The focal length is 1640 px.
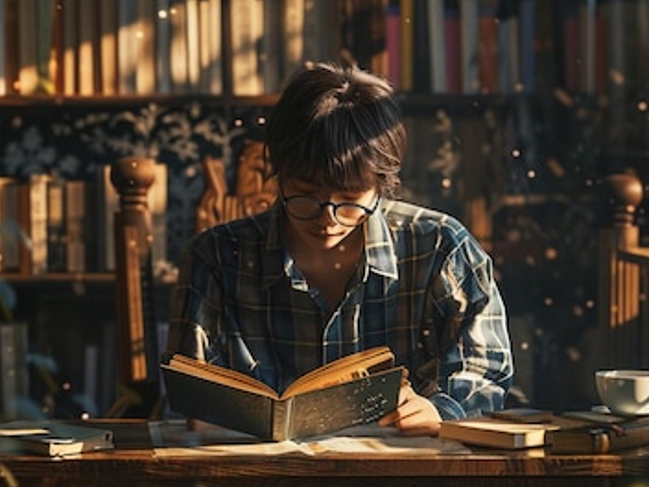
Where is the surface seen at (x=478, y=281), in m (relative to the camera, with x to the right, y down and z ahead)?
(0.25, 0.06, 2.69)

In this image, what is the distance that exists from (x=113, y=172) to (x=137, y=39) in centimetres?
60

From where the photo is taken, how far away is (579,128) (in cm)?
453

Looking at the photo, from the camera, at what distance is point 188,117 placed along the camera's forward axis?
4513 mm

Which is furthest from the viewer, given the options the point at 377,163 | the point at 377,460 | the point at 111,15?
the point at 111,15

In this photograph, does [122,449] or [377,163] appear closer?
[122,449]

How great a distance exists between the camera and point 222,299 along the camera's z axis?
8.90ft

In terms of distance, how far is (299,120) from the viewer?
257 cm

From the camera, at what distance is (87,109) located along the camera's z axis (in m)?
4.50

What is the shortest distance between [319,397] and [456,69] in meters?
2.57

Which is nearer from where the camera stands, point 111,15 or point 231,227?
point 231,227

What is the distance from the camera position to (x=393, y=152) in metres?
2.60

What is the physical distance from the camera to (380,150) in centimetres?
258

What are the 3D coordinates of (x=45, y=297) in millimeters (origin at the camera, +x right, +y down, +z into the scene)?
(-775, 151, 4551)

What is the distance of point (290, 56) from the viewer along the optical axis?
174 inches

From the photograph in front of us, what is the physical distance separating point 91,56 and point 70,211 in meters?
0.43

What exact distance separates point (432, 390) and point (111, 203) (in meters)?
2.13

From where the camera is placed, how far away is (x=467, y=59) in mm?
4455

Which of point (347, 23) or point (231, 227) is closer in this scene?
point (231, 227)

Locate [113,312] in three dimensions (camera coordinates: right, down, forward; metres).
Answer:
(-0.59, 0.19, 4.58)

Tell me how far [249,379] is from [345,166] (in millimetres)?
590

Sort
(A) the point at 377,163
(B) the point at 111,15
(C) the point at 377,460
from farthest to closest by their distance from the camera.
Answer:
(B) the point at 111,15, (A) the point at 377,163, (C) the point at 377,460

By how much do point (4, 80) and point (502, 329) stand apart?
86.8 inches
